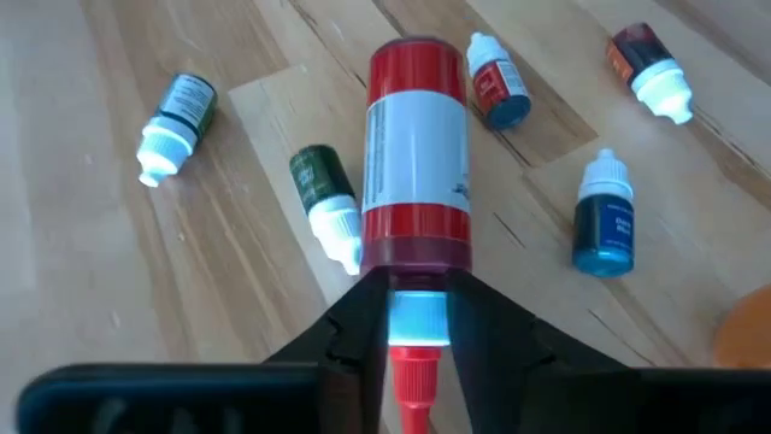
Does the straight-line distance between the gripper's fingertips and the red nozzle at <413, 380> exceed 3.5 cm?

No

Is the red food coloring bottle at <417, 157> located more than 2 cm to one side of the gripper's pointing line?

Yes

